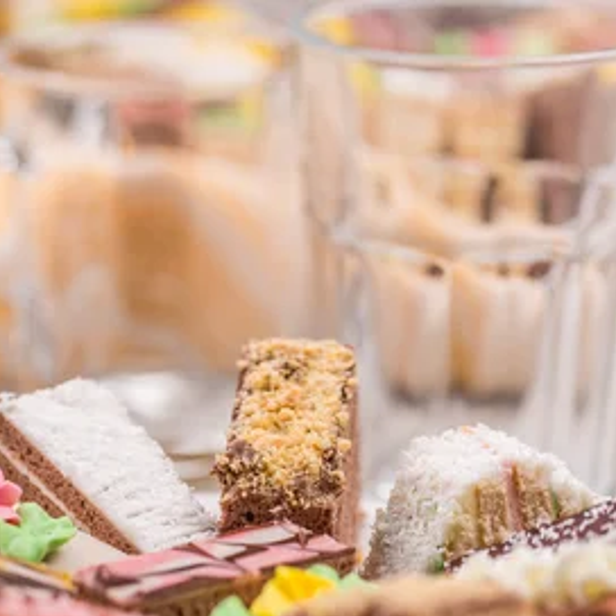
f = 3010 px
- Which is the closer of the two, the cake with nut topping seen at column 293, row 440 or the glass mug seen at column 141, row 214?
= cake with nut topping
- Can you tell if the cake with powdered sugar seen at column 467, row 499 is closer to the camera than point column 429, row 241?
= Yep.
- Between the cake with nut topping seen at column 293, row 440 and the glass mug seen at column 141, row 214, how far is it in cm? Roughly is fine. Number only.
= 20
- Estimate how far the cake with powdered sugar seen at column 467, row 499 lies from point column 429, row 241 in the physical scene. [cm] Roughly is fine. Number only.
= 15
